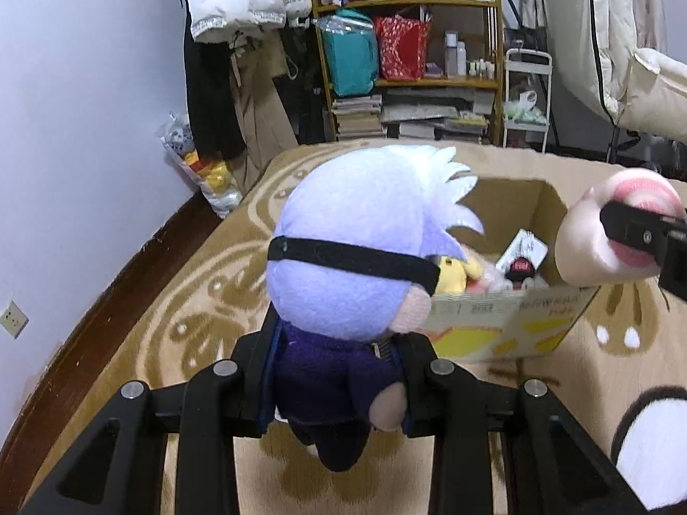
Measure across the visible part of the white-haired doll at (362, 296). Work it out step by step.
Real size ≈ 4.5 cm
Edge pixels: (268, 256), (422, 322)
Size in the image = sqrt((422 - 268)^2 + (322 - 256)^2) = 168 px
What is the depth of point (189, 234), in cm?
127.3
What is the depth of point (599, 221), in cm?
11.4
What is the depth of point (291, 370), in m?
0.080
